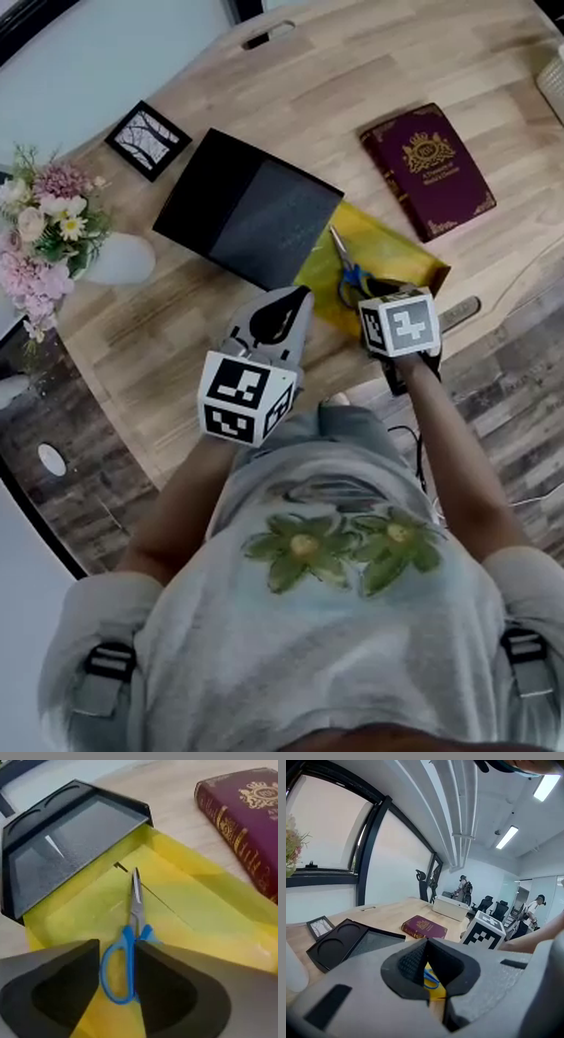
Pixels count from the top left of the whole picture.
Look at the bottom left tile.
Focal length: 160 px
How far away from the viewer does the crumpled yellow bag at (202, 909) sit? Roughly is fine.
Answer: about 18 cm
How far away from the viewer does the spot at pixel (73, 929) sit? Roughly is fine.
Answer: about 20 cm
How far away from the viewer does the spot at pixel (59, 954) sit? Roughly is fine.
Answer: about 9 cm
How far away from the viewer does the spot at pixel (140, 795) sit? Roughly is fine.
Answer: about 33 cm
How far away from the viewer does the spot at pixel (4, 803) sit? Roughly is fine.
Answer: about 67 cm
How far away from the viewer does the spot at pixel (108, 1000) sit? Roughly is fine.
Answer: about 16 cm
